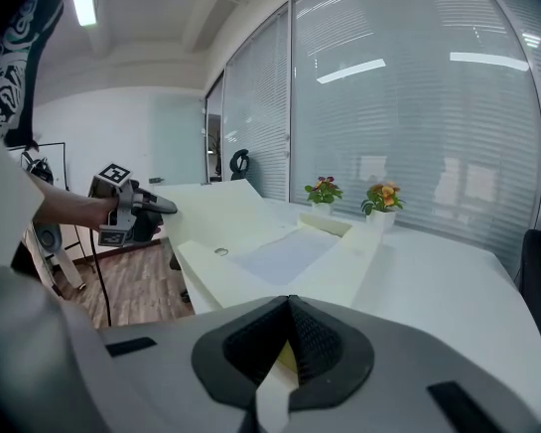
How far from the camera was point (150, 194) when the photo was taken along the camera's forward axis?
0.933ft

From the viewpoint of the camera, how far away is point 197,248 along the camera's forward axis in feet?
0.672

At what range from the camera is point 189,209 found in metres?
0.362

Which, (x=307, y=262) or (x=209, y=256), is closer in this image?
(x=209, y=256)

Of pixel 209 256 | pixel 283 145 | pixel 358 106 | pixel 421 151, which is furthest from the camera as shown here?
pixel 283 145

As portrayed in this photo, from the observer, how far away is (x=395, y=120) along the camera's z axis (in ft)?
1.200

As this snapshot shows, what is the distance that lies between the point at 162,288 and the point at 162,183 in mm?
1511

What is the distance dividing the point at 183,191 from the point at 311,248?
0.361 meters

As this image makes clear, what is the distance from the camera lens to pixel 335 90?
51.5 centimetres

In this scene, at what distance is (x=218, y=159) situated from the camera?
2406 millimetres

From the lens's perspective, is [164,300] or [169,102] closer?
[164,300]

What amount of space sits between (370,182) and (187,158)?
247.3 centimetres

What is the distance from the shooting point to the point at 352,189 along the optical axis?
558 millimetres

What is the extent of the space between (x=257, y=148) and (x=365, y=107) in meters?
0.768

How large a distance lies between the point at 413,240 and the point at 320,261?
355 mm

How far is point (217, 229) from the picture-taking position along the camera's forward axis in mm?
356

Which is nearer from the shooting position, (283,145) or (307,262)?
(307,262)

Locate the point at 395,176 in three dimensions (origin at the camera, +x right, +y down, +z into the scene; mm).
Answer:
(434, -147, 413)

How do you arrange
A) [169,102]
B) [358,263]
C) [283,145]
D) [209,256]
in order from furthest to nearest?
1. [169,102]
2. [283,145]
3. [209,256]
4. [358,263]

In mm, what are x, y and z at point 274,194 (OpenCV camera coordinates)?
(25, -147, 978)

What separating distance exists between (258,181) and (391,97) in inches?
36.64

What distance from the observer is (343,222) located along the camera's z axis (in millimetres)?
314

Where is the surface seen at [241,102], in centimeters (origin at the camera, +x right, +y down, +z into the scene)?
(-27.5, -99.5, 114.9)
